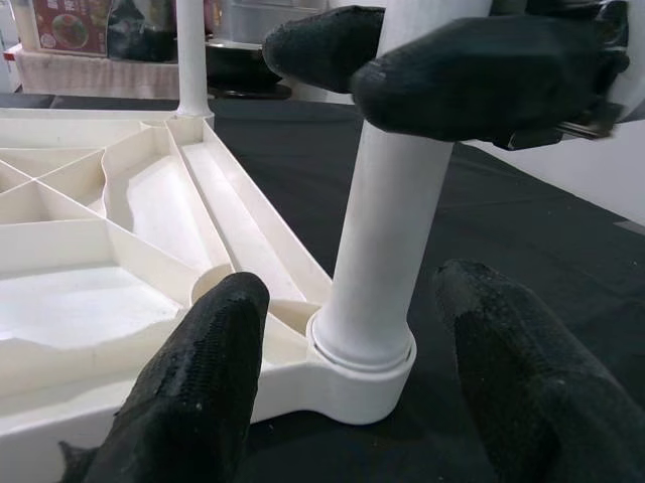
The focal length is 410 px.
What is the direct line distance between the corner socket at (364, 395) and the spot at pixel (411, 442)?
3.3 centimetres
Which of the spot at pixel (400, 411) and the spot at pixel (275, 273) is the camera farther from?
the spot at pixel (275, 273)
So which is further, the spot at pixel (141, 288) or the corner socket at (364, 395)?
the spot at pixel (141, 288)
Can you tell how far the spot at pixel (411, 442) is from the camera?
19.8 centimetres
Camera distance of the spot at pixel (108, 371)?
18.9 centimetres
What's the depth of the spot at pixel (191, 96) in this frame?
57.0 centimetres
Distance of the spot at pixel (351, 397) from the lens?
19.7 centimetres
